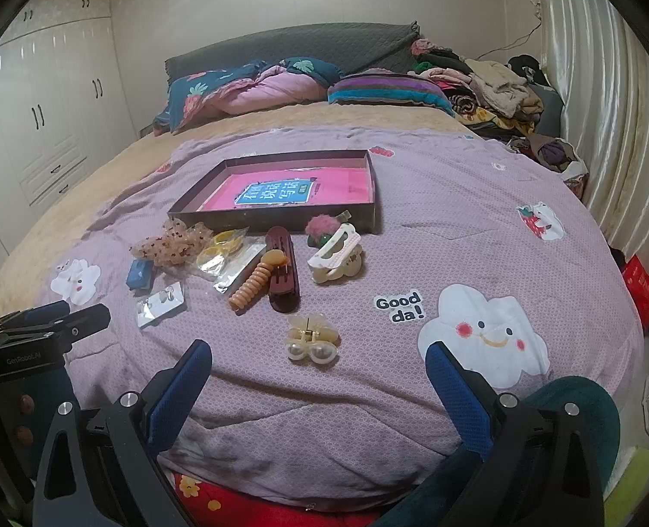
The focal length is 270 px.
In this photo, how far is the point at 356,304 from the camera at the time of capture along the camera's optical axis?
0.253 metres

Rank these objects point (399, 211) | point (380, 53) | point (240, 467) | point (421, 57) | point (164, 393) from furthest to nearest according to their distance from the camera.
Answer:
1. point (380, 53)
2. point (421, 57)
3. point (399, 211)
4. point (240, 467)
5. point (164, 393)

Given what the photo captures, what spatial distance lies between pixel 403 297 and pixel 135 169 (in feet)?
3.407

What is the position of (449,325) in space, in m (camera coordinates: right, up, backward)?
(0.117, -0.057, -0.224)

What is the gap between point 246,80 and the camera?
1130 mm

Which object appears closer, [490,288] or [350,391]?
[350,391]

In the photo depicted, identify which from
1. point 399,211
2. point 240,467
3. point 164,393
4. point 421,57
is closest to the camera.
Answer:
point 164,393

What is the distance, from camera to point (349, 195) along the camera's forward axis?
40.8 centimetres

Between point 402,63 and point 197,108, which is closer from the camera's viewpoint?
point 197,108

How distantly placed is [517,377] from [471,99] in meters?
1.752

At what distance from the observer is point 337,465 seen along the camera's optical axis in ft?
0.584

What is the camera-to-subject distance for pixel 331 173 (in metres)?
0.480

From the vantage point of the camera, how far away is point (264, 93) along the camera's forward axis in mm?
1172

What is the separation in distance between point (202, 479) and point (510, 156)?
2.962 ft

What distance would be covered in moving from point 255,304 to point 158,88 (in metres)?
2.870

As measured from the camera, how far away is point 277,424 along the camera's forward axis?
19.1cm

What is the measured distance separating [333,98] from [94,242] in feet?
3.909

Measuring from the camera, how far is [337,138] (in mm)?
639

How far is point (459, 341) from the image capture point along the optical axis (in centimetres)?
21.1

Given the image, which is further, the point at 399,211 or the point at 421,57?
the point at 421,57

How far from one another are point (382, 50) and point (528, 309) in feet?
7.078

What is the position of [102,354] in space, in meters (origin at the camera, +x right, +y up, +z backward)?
(-0.262, -0.106, -0.217)

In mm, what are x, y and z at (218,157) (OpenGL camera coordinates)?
(-270, 274, -601)
